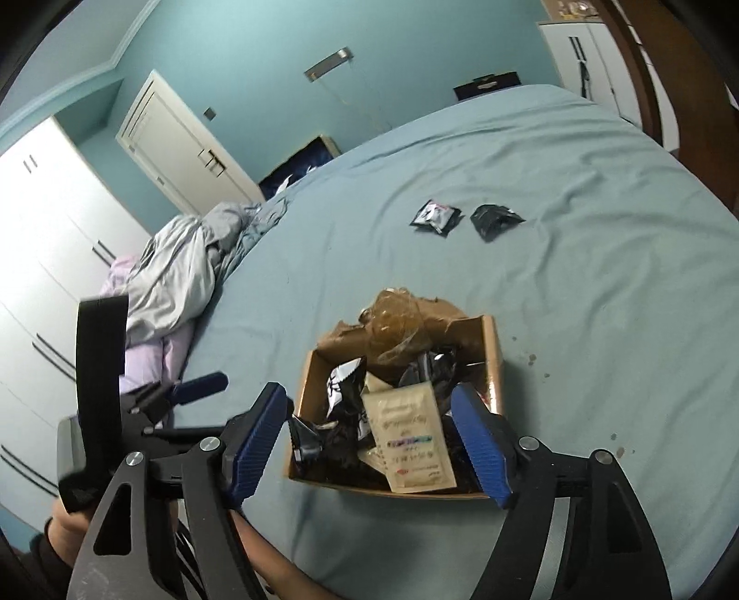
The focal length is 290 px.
Prompt: So how far away from us is the surface at 197,414 in this picture?
[a] 0.623 m
[b] 0.225 m
[c] 0.444 m
[d] 0.316 m
Response: [c]

Prompt: How far is the surface at 193,108 from where the picture was taken?
[a] 2.232 m
[b] 1.544 m
Response: [b]

Prompt: the surface at 341,124 further than 1.1 m from cam
[a] Yes
[b] No
Response: [a]

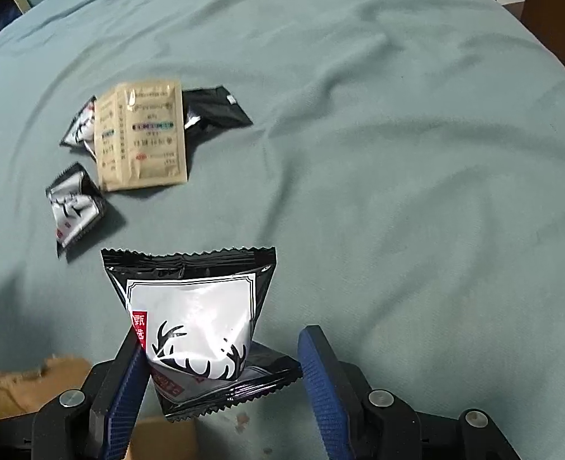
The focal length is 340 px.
Prompt: So how far away from us is the surface at 183,394 in this picture?
[a] 0.090 m
[b] 0.180 m
Response: [a]

Prompt: How far is the surface at 6,173 from where the picture was taken?
[a] 0.087 m
[b] 0.282 m
[c] 0.156 m
Response: [b]

Prompt: the surface at 79,97 further than 0.7 m from cam
[a] No
[b] Yes
Response: [a]

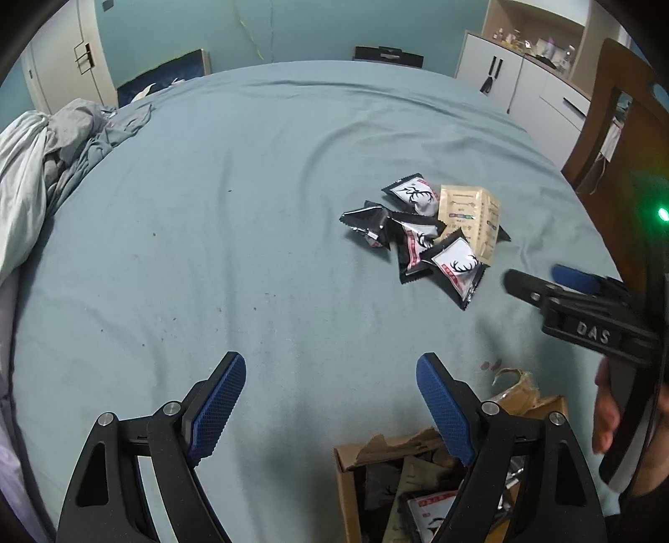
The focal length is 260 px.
Prompt: So how far away from us is the surface at 276,295 in this picture?
[a] 0.225 m
[b] 0.708 m
[c] 0.399 m
[d] 0.127 m
Response: [a]

Prompt: How far is the surface at 281,446 from where the picture was taken?
[a] 0.167 m
[b] 0.290 m
Response: [a]

Prompt: the surface at 374,325 further than 0.11 m from cam
[a] No
[b] Yes
Response: [b]

